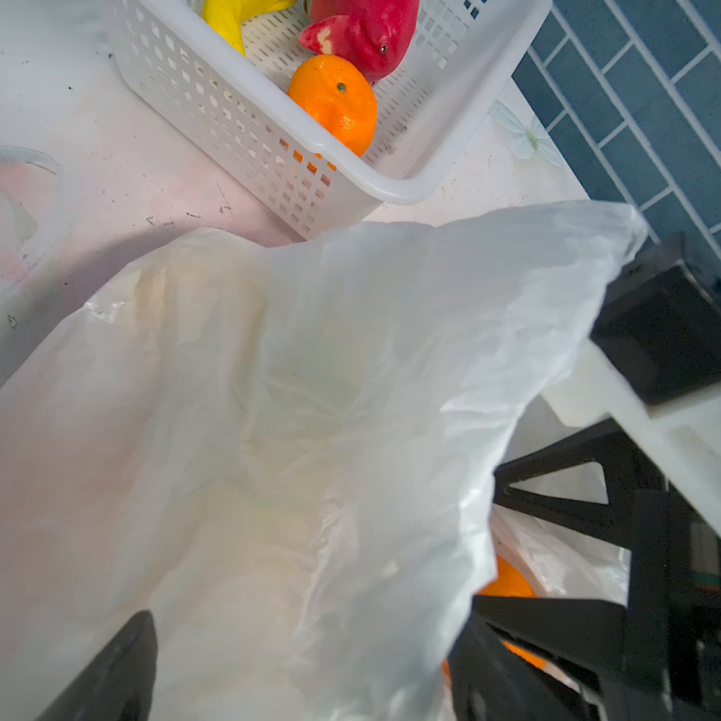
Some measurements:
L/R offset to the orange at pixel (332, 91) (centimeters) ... 2.2 right
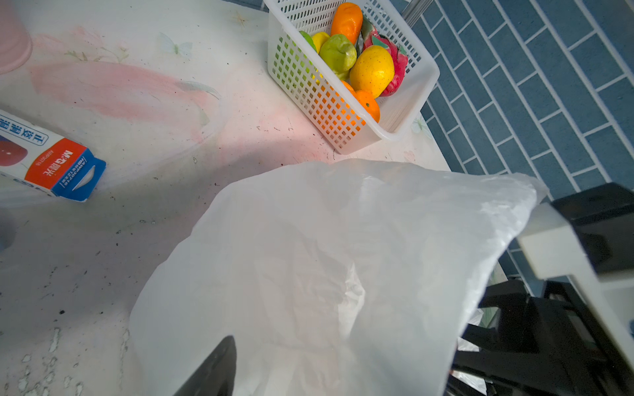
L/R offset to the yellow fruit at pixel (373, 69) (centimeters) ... 10.6 right
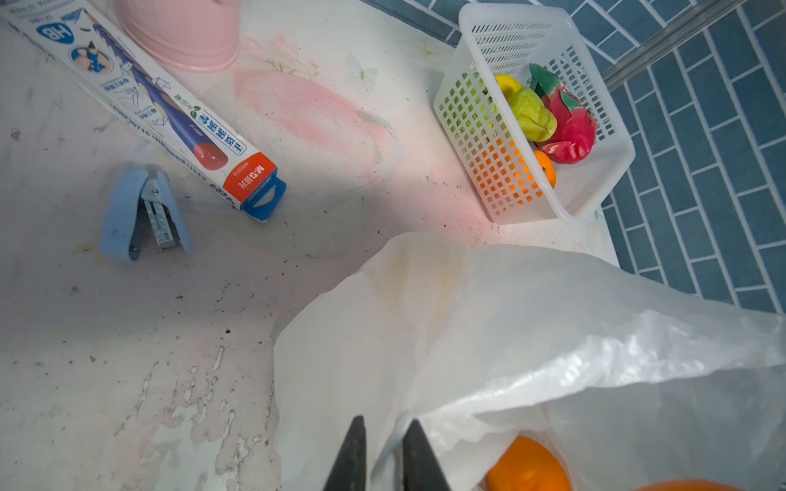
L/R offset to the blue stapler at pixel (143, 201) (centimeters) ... 17.5 left
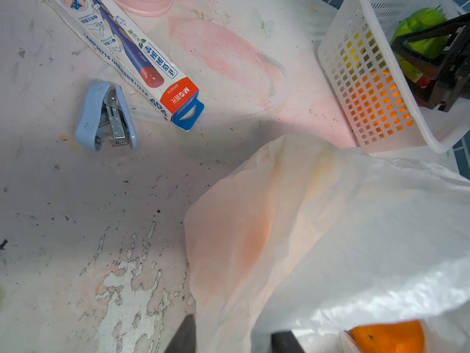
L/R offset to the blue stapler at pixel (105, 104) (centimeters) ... 12.1 left
